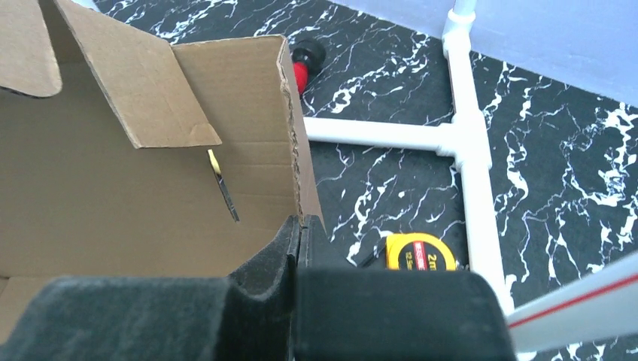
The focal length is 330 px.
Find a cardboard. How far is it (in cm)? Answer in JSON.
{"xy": [113, 210], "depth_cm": 23.6}
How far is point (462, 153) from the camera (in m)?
0.331
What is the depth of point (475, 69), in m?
0.428
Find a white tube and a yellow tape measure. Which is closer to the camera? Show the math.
White tube: pixel (333, 131), depth ≈ 35.6 cm
Yellow tape measure: pixel (417, 252), depth ≈ 28.1 cm
Compare the depths: 28.1 < 35.6
Closer: yellow tape measure
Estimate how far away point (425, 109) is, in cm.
39.5
